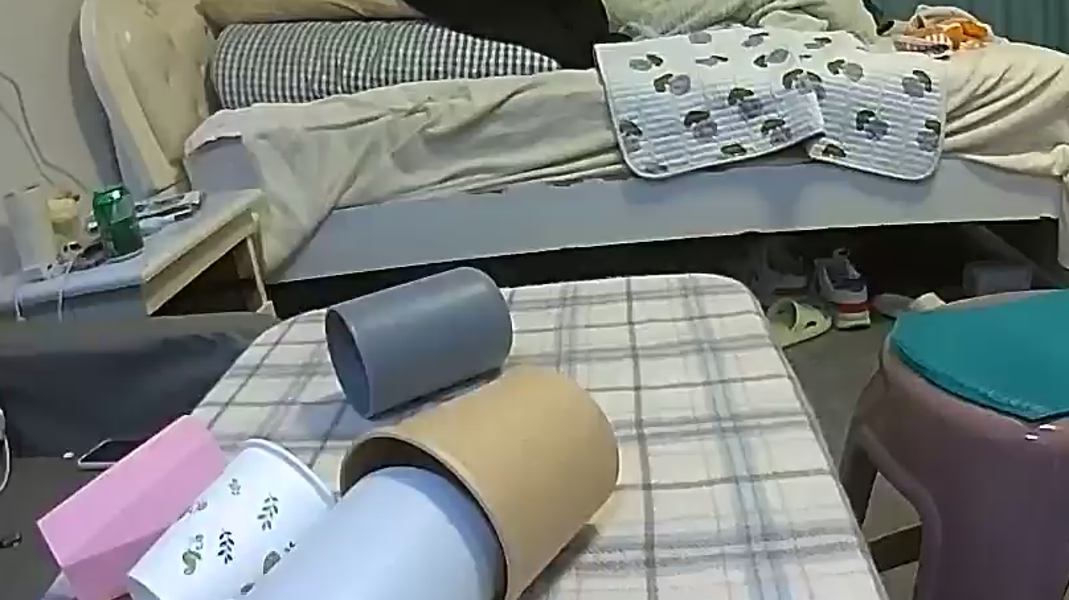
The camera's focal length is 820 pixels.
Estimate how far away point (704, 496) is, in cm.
37.5
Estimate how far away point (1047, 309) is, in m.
0.593
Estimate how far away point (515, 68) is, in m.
1.571
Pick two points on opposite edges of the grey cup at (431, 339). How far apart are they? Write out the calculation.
True size ≈ 11.9 cm
Edge pixels: (335, 370), (510, 314)
Apparent size = √((510 − 335)² + (370 − 314)²) = 184 px
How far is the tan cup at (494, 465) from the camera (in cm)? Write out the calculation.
True size ≈ 7.7 cm
Edge pixels: (428, 407), (575, 536)
Apparent size = √((575 − 428)² + (536 − 407)²) = 196 px
Distance from the camera = focal length × true size / apparent size = 820 × 7.7 / 196 = 32.2 cm
